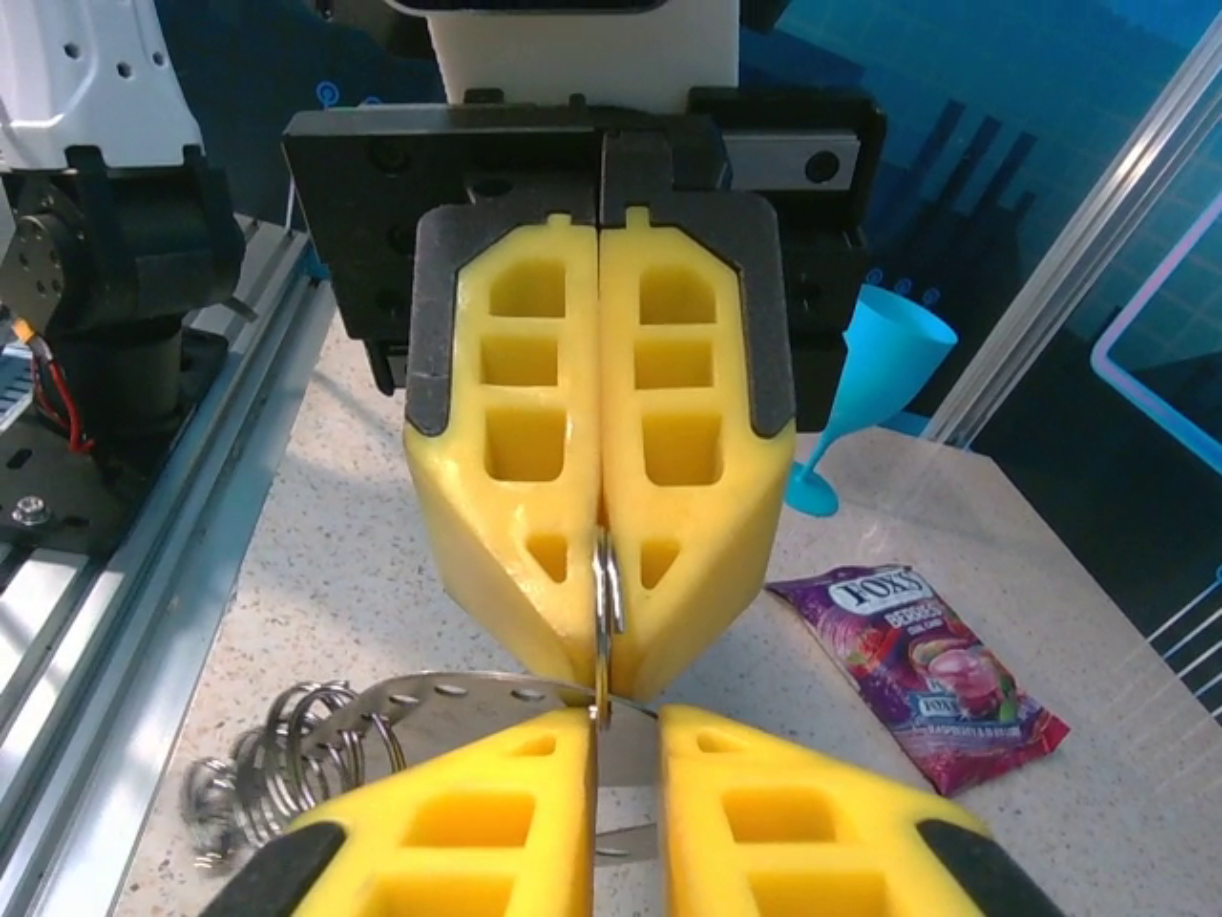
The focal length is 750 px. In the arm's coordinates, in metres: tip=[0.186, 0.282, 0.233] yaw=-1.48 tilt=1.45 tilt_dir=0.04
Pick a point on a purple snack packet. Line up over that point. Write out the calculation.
Purple snack packet: at (951, 705)
Where the gripper would land: (625, 743)
Gap right in the image ~ 0.278 m
Gap up in the image ~ 0.222 m
Image right, in the arm's axes = (cos(yaw), sin(yaw)) = (cos(-1.48), sin(-1.48)) = (0.091, -0.996)
Image up, in the arm's axes = (-sin(yaw), cos(yaw)) = (0.996, 0.091)
Move = gap right * image right + gap up * image up = 0.278 * (0.091, -0.996) + 0.222 * (0.996, 0.091) = (0.246, -0.257) m
New position = tip + move = (0.186, 0.282) + (0.246, -0.257) = (0.432, 0.025) m
Distance to move = sqrt(0.246**2 + (-0.257)**2) = 0.356 m
Lined up to begin with (within 0.02 m)? 0.356 >= 0.02, so no
